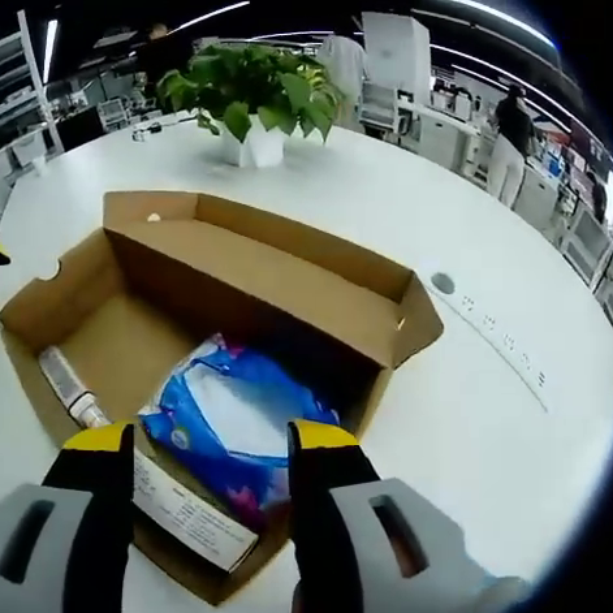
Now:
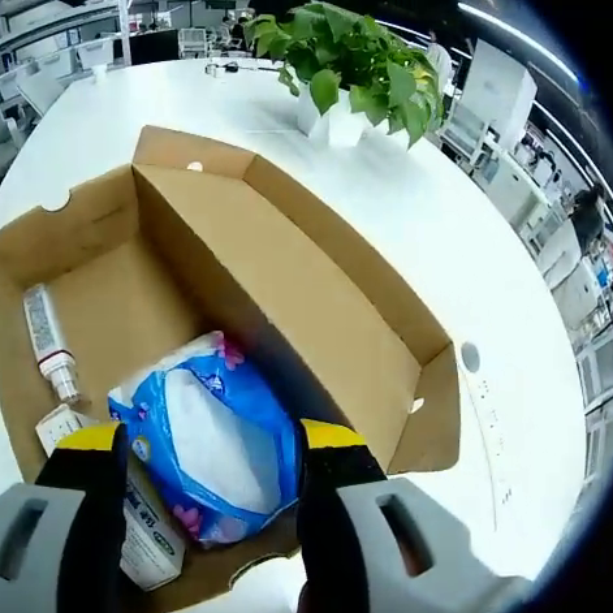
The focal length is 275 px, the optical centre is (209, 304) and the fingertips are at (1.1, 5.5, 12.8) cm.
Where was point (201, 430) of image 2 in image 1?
[228, 406]
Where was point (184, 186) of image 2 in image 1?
[153, 233]
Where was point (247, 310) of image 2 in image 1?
[240, 306]
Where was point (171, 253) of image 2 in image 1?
[156, 289]
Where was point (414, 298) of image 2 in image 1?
[373, 256]
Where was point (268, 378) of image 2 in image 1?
[269, 352]
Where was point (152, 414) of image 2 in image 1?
[183, 406]
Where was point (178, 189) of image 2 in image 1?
[150, 235]
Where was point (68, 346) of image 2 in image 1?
[89, 388]
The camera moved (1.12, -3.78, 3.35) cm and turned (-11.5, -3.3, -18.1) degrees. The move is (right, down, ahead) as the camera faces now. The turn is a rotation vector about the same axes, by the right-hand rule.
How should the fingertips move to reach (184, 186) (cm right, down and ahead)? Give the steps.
Same point in image 1: (153, 233)
Lens distortion: too large to triangulate
Depth ≈ 21.8 cm
Right of the camera ≈ -2.1 cm
Down from the camera ≈ -10.0 cm
Offset = (right, down, depth) - fingertips = (-2.1, -10.0, 21.8) - (1.1, 5.5, 12.8) = (-3.2, -15.5, 9.0) cm
Between the fingers? no
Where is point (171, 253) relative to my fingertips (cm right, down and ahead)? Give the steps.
Same point in image 1: (156, 289)
Lens distortion: small
With the camera's turn undone = (156, 289) rotated by (11.5, 3.3, 18.1) degrees = (187, 220)
Parallax in y = 220 - 253 = -33 px
Pixels from centre = 220 - 304 = -84 px
Depth = (focal length * move down - pixels from centre * move ahead) / parallax = (275 * (-3.78) - (-84) * 3.35) / (-33) = (-1039.5 - (-281.4)) / (-33) = -758.1 / (-33) = 23.0 cm
Right of the camera ≈ -3.3 cm
Down from the camera ≈ -4.4 cm
Offset = (right, down, depth) - fingertips = (-3.3, -4.4, 23.0) - (1.1, 5.5, 12.8) = (-4.4, -9.9, 10.2) cm
Between the fingers? no
